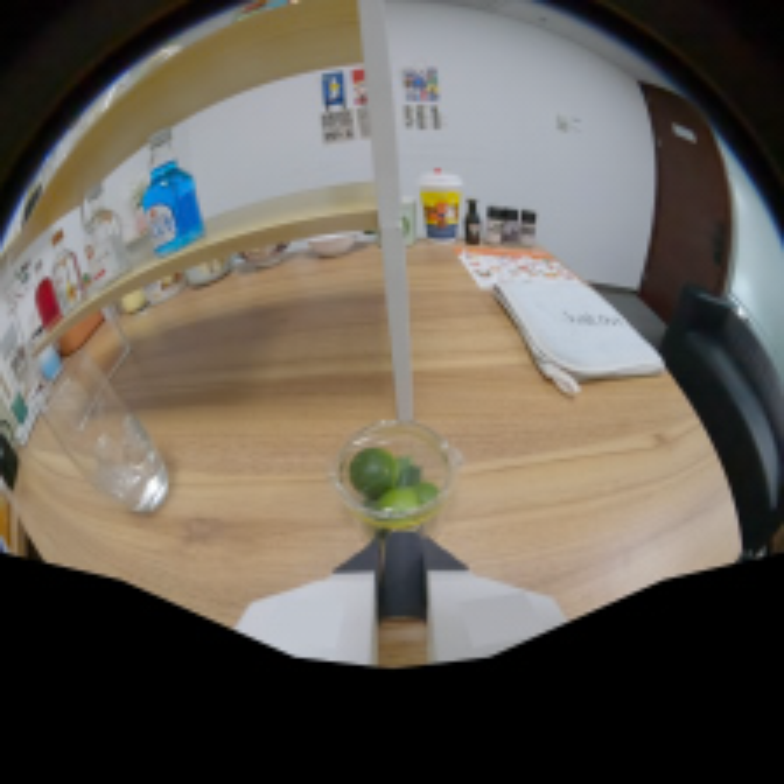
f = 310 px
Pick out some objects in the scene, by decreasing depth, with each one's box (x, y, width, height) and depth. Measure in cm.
- spice jar: [500, 210, 22, 35], 52.3 cm
- small dark bottle: [466, 200, 17, 45], 52.0 cm
- spice jar: [486, 206, 18, 39], 50.5 cm
- yellow paper bucket: [420, 168, 42, 74], 46.3 cm
- white fabric pouch: [494, 280, 171, 116], 29.1 cm
- wooden shelf: [35, 182, 343, 172], 14.0 cm

